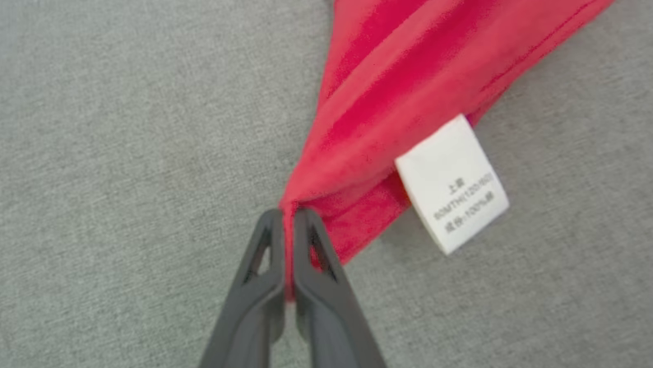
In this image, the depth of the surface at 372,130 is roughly 12 centimetres.
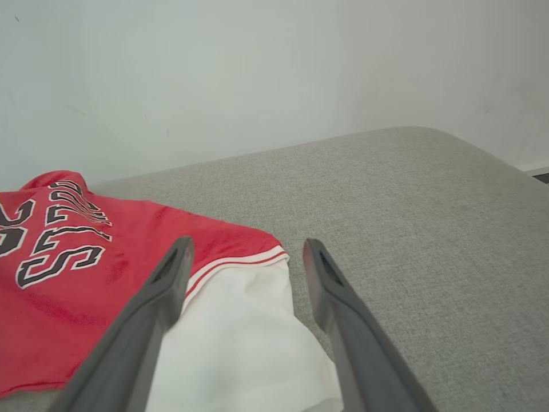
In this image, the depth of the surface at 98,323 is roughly 18 centimetres.
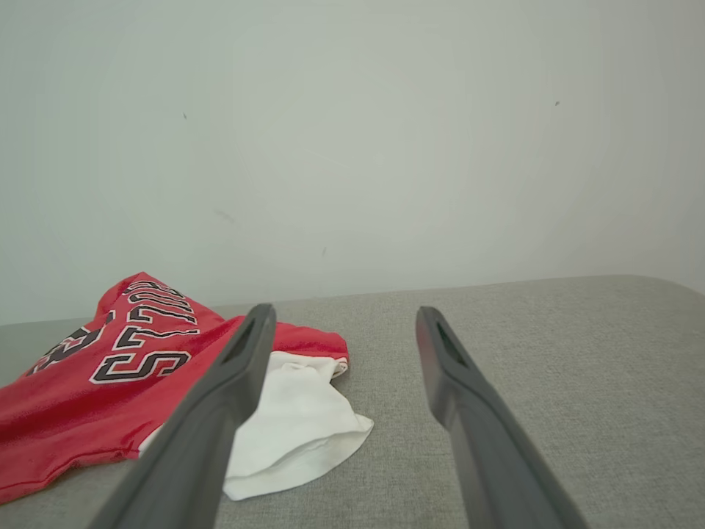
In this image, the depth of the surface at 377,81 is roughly 50 centimetres.
